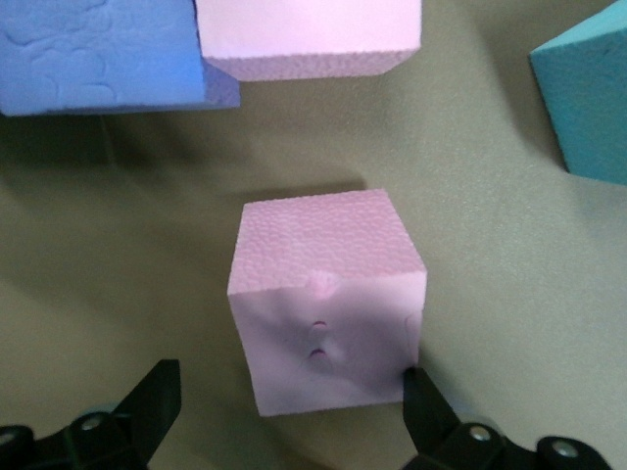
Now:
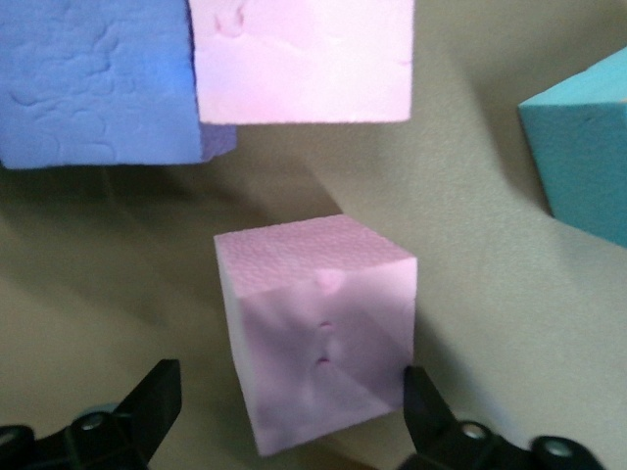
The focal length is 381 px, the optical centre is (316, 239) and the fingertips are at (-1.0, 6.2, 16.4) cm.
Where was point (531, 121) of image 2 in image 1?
[544, 68]
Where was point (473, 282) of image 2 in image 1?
[487, 243]
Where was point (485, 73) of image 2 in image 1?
[494, 21]
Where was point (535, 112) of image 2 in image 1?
[548, 56]
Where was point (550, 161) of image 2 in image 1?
[564, 108]
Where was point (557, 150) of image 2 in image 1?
[572, 94]
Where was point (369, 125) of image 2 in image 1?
[376, 75]
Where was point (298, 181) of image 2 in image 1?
[305, 140]
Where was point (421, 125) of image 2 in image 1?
[430, 78]
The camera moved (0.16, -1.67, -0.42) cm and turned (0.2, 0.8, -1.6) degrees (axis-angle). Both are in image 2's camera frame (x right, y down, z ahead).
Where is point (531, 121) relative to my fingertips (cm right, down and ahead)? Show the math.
Same point in image 1: (544, 68)
Lens distortion: small
Without the rotation = (544, 68) rotated by (-0.2, -0.8, 1.6) degrees = (541, 77)
Shift in y = 77 − 121 = -44 px
Pixels from centre = 77 − 239 = -162 px
Depth = (focal length × move down − pixels from centre × move ahead) / shift = (381 × (-1.67) − (-162) × (-0.42)) / (-44) = (-636.27 − 68.04) / (-44) = -704.31 / (-44) = 16.0 cm
Right of the camera = (x − centre x) × depth / focal length = (531 − 316) × 16.0 / 381 = 9.0 cm
Down from the camera = (y − centre y) × depth / focal length = (121 − 239) × 16.0 / 381 = -5.0 cm
Offset = (right, down, depth) − fingertips = (9.0, -5.0, 16.0) − (-1.0, 6.2, 16.4) = (10.0, -11.2, -0.4) cm
Between the fingers? no
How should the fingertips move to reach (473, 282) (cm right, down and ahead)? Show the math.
Same point in image 1: (487, 243)
Lens distortion: small
Without the rotation = (487, 243) rotated by (-0.2, -0.8, 1.6) degrees = (480, 249)
Shift in y = 249 − 282 = -33 px
Pixels from centre = 249 − 239 = 10 px
Depth = (focal length × move down − pixels from centre × move ahead) / shift = (381 × (-1.67) − 10 × (-0.42)) / (-33) = (-636.27 − (-4.2)) / (-33) = -632.07 / (-33) = 19.2 cm
Right of the camera = (x − centre x) × depth / focal length = (473 − 316) × 19.2 / 381 = 7.9 cm
Down from the camera = (y − centre y) × depth / focal length = (282 − 239) × 19.2 / 381 = 2.2 cm
Offset = (right, down, depth) − fingertips = (7.9, 2.2, 19.2) − (-1.0, 6.2, 16.4) = (8.9, -4.0, 2.8) cm
Between the fingers? no
